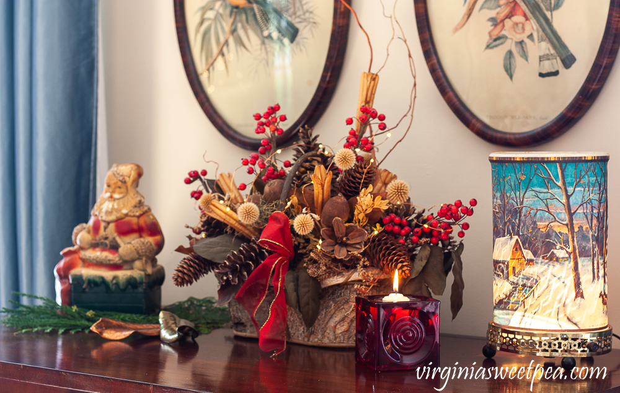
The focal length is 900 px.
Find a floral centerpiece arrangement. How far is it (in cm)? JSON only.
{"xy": [318, 229], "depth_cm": 106.0}
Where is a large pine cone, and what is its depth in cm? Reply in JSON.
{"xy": [312, 160], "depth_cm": 111.5}
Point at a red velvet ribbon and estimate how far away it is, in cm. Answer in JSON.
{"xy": [261, 283], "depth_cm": 106.7}
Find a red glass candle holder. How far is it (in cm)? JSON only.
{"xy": [397, 333], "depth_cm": 96.2}
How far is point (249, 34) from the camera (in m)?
1.370
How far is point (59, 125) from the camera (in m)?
1.449
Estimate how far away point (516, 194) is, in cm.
96.2
